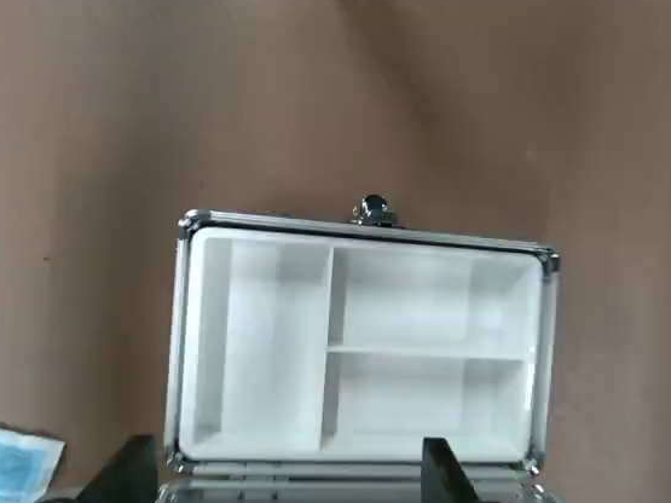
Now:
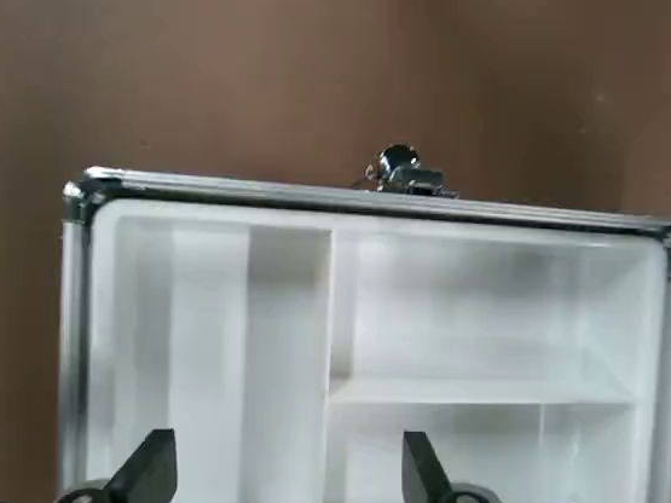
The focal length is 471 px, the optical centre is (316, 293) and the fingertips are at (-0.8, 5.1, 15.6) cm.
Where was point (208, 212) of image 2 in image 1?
[259, 235]
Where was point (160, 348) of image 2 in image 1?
[223, 324]
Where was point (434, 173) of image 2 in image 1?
[394, 214]
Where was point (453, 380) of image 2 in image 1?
[407, 345]
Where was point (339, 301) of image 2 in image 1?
[334, 291]
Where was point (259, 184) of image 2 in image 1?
[287, 219]
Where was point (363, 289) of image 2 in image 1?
[349, 284]
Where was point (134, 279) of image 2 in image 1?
[211, 277]
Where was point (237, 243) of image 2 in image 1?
[271, 255]
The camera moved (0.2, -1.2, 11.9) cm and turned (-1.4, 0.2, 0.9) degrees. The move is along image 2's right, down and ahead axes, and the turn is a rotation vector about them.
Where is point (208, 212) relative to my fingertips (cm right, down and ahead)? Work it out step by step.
Match in image 1: (259, 235)
Lens distortion: small
Corrected for the turn = (259, 235) rotated by (1.4, -0.2, -0.9) degrees = (256, 224)
Disparity in x = 256 - 208 = 48 px
Pixels from centre = 256 - 316 = -60 px
Depth = (focal length * move right - pixels from centre * move ahead) / disparity = (471 * 0.2 - (-60) * 11.9) / 48 = (94.2 - (-714)) / 48 = 808.2 / 48 = 16.8 cm
Right of the camera = (x - centre x) * depth / focal length = (208 - 316) * 16.8 / 471 = -3.9 cm
Down from the camera = (y - centre y) * depth / focal length = (212 - 293) * 16.8 / 471 = -2.9 cm
Offset = (right, down, depth) - fingertips = (-3.9, -2.9, 16.8) - (-0.8, 5.1, 15.6) = (-3.1, -8.0, 1.2) cm
Between the fingers? no
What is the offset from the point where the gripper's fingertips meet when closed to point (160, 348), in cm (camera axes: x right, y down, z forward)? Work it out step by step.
Match in image 1: (223, 324)
Lens distortion: small
Corrected for the turn = (223, 324) rotated by (1.4, -0.2, -0.9) degrees = (222, 314)
Disparity in x = 222 - 160 = 62 px
Pixels from centre = 222 - 316 = -94 px
Depth = (focal length * move right - pixels from centre * move ahead) / disparity = (471 * 0.2 - (-94) * 11.9) / 62 = (94.2 - (-1118.6)) / 62 = 1212.8 / 62 = 19.6 cm
Right of the camera = (x - centre x) * depth / focal length = (160 - 316) * 19.6 / 471 = -6.5 cm
Down from the camera = (y - centre y) * depth / focal length = (348 - 293) * 19.6 / 471 = 2.3 cm
Offset = (right, down, depth) - fingertips = (-6.5, 2.3, 19.6) - (-0.8, 5.1, 15.6) = (-5.7, -2.8, 4.0) cm
Between the fingers? no
